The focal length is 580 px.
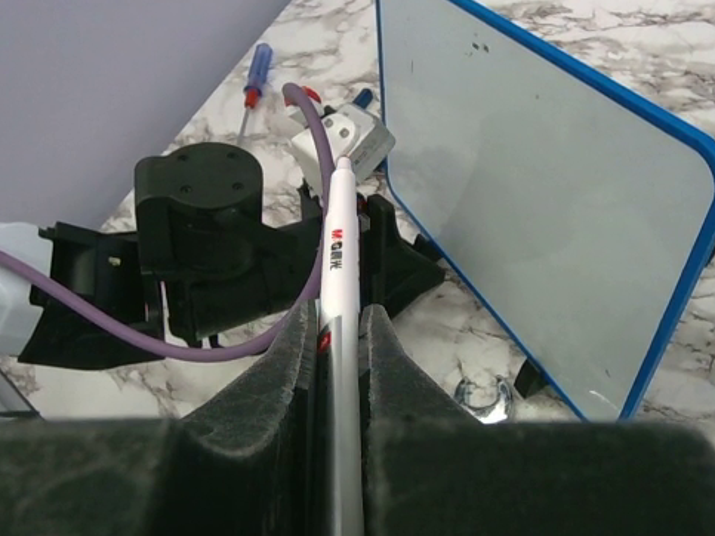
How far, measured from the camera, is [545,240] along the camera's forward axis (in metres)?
0.325

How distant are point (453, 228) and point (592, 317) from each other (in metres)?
0.145

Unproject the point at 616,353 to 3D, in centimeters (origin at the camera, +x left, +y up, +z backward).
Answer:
(-13.8, -4.5, -30.6)

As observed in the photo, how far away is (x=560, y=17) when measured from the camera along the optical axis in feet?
1.929

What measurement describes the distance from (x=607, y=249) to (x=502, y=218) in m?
0.088

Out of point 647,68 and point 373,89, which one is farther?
point 373,89

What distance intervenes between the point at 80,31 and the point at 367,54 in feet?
1.152

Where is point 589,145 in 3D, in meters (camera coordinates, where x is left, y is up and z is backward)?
(-0.107, 0.056, -0.261)

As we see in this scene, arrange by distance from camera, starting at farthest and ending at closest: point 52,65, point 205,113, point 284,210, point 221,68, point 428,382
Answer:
point 221,68 → point 205,113 → point 52,65 → point 284,210 → point 428,382

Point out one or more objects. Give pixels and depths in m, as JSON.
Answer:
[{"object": "white marker", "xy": [342, 314], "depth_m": 0.137}]

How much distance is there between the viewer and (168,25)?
0.774 meters

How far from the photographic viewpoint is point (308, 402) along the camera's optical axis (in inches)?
3.64

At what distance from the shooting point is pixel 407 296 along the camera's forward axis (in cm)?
45.7

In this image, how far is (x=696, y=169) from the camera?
0.711 feet

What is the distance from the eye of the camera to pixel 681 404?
361mm

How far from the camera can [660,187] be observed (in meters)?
0.235

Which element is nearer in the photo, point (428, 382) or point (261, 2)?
point (428, 382)

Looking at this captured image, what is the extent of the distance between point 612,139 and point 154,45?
69.0 cm
